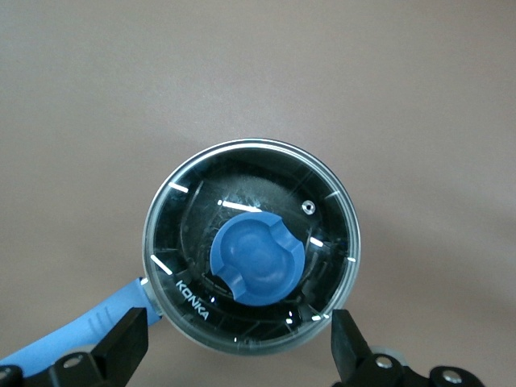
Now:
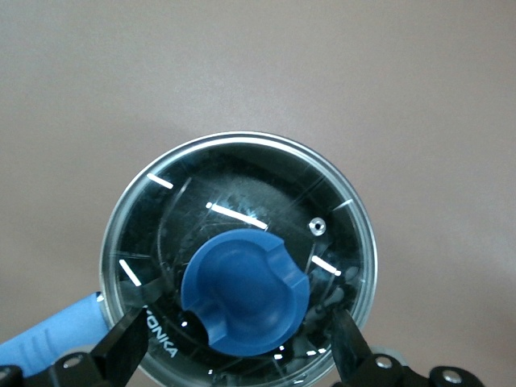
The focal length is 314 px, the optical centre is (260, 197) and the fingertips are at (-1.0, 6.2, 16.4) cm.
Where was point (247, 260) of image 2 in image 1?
[256, 234]
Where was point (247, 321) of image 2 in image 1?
[261, 281]
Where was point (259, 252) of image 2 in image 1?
[264, 227]
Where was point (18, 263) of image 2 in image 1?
[68, 265]
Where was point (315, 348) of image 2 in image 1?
[318, 313]
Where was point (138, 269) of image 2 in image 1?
[168, 261]
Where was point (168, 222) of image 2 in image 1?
[189, 219]
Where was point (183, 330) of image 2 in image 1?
[212, 305]
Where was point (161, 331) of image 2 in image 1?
[195, 299]
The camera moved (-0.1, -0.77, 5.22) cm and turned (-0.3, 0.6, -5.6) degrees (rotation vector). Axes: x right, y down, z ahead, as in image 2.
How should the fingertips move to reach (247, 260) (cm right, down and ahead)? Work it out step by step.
Match in image 1: (256, 234)
Lens distortion: small
With the camera's turn undone = (256, 234) rotated by (0.3, -0.6, 5.6) degrees = (249, 232)
Parallax in y = 232 - 260 = -28 px
Pixels from centre = 232 - 197 = 35 px
Depth = (focal length * move down - pixels from centre * move ahead) / parallax = (314 * (-0.77) - 35 * 5.22) / (-28) = (-241.78 - 182.7) / (-28) = -424.48 / (-28) = 15.2 cm
Right of the camera = (x - centre x) * depth / focal length = (247 - 260) * 15.2 / 314 = -0.6 cm
Down from the camera = (y - centre y) * depth / focal length = (260 - 197) * 15.2 / 314 = 3.0 cm
From the fingertips = (right, down, depth) - fingertips = (-0.6, 3.0, 15.2) - (-1.0, 6.2, 16.4) = (0.4, -3.2, -1.2) cm
If I closed now, would that point be between the fingertips? no
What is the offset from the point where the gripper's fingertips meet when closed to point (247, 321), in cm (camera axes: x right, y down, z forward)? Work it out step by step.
Match in image 1: (261, 281)
Lens distortion: small
With the camera's turn undone = (261, 281) rotated by (0.3, -0.6, 5.6) degrees = (250, 279)
Parallax in y = 279 - 321 = -42 px
Pixels from centre = 279 - 197 = 82 px
Depth = (focal length * move down - pixels from centre * move ahead) / parallax = (314 * (-0.77) - 82 * 5.22) / (-42) = (-241.78 - 428.04) / (-42) = -669.82 / (-42) = 15.9 cm
Right of the camera = (x - centre x) * depth / focal length = (247 - 260) * 15.9 / 314 = -0.7 cm
Down from the camera = (y - centre y) * depth / focal length = (321 - 197) * 15.9 / 314 = 6.3 cm
From the fingertips = (right, down, depth) - fingertips = (-0.7, 6.3, 15.9) - (-1.0, 6.2, 16.4) = (0.3, 0.1, -0.5) cm
If I closed now, would that point be between the fingertips? yes
